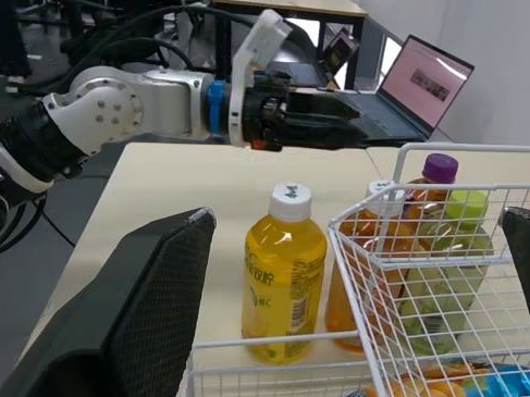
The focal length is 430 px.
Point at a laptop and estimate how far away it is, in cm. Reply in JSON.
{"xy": [424, 81], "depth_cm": 114.4}
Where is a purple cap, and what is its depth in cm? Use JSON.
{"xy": [441, 168], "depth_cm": 35.7}
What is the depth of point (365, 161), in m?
0.70
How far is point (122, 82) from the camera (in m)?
0.33
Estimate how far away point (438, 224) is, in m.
0.32
